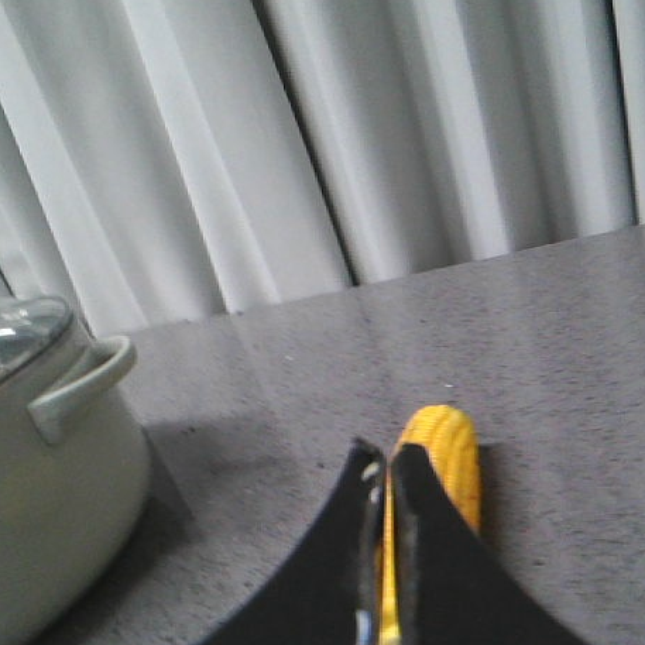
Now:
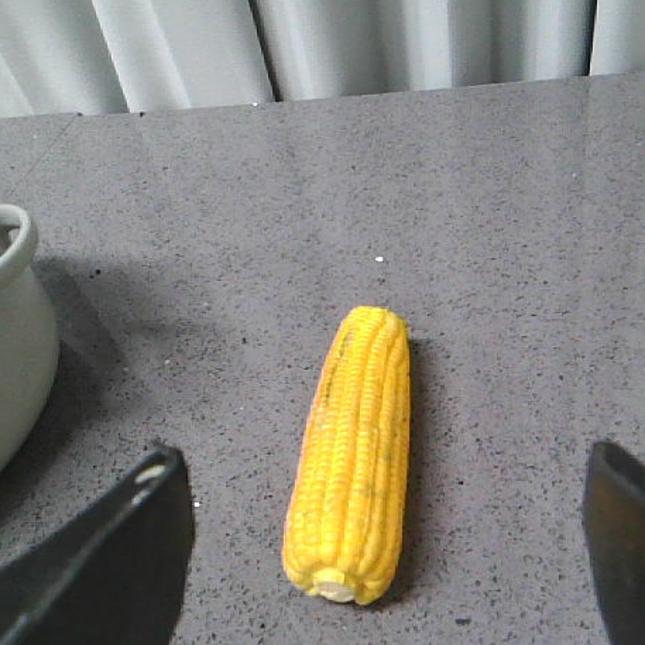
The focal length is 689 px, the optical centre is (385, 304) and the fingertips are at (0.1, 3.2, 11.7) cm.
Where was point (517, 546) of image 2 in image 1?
[603, 616]
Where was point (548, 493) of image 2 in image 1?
[633, 563]
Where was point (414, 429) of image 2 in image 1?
[488, 521]
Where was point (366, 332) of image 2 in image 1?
[431, 422]
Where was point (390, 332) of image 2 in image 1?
[455, 423]
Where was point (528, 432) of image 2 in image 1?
[608, 511]
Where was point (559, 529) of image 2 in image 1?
out of view
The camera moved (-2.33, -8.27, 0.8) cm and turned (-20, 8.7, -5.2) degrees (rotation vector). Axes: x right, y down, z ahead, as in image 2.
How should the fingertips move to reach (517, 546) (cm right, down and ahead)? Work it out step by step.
Match in image 1: (603, 616)
Lens distortion: small
Corrected for the turn = (603, 616) rotated by (20, -8.7, 5.2) degrees = (463, 363)
Disparity in y = 363 - 546 = -183 px
Pixels from centre = 363 - 304 = 59 px
Depth = (focal length * move down - pixels from centre * move ahead) / disparity = (689 * (-8.27) - 59 * 0.8) / (-183) = (-5698.03 - 47.2) / (-183) = -5745.23 / (-183) = 31.4 cm
Right of the camera = (x - centre x) * depth / focal length = (517 - 385) * 31.4 / 689 = 6.0 cm
Down from the camera = (y - centre y) * depth / focal length = (546 - 304) * 31.4 / 689 = 11.0 cm
Offset = (right, down, depth) - fingertips = (6.0, 11.0, 31.4) - (0.1, 3.2, 11.7) = (5.9, 7.8, 19.7) cm
Between the fingers? no
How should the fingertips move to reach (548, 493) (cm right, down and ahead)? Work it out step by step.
Match in image 1: (633, 563)
Lens distortion: small
Corrected for the turn = (633, 563) rotated by (20, -8.7, 5.2) degrees = (496, 321)
Disparity in y = 321 - 493 = -172 px
Pixels from centre = 321 - 304 = 17 px
Depth = (focal length * move down - pixels from centre * move ahead) / disparity = (689 * (-8.27) - 17 * 0.8) / (-172) = (-5698.03 - 13.6) / (-172) = -5711.63 / (-172) = 33.2 cm
Right of the camera = (x - centre x) * depth / focal length = (548 - 385) * 33.2 / 689 = 7.9 cm
Down from the camera = (y - centre y) * depth / focal length = (493 - 304) * 33.2 / 689 = 9.1 cm
Offset = (right, down, depth) - fingertips = (7.9, 9.1, 33.2) - (0.1, 3.2, 11.7) = (7.8, 5.9, 21.5) cm
Between the fingers? no
